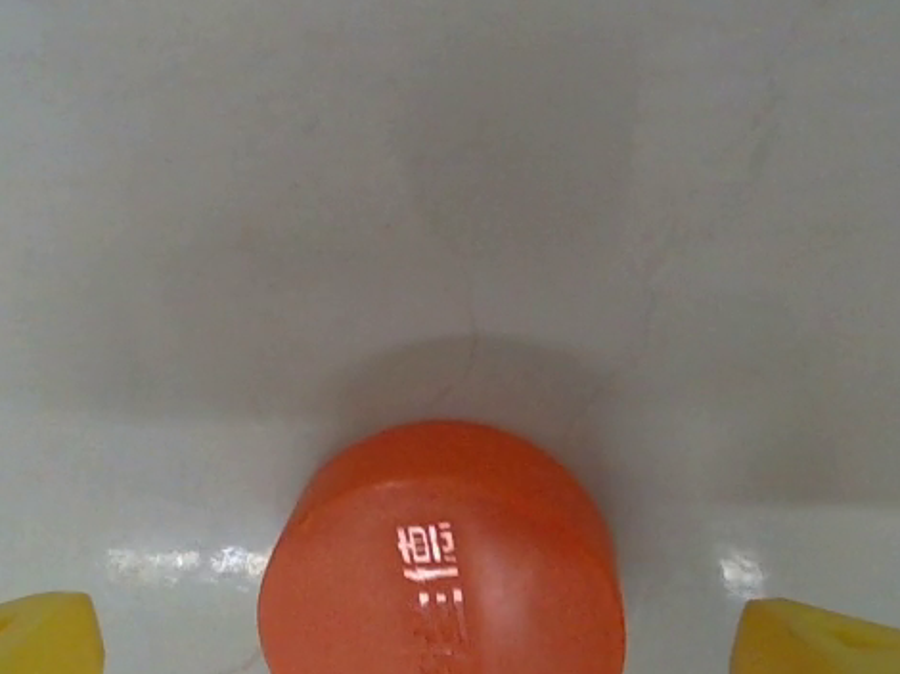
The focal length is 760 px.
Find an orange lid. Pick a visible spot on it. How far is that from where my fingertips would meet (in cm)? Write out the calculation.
Where the fingertips would meet: at (416, 632), depth: about 9.4 cm
Orange lid: at (441, 607), depth: about 10.0 cm
Ahead = object depth - fingertip depth = 10.0 - 9.4 = 0.6 cm
Right of the fingertips: about 0.3 cm
Down from the fingertips: about -0.1 cm
Total distance = sqrt(ahead^2 + right^2 + down^2) = sqrt(0.6^2 + 0.3^2 + (-0.1)^2) = 0.7 cm
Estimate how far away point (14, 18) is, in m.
0.100
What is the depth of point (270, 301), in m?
0.108
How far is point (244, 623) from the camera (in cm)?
12.7
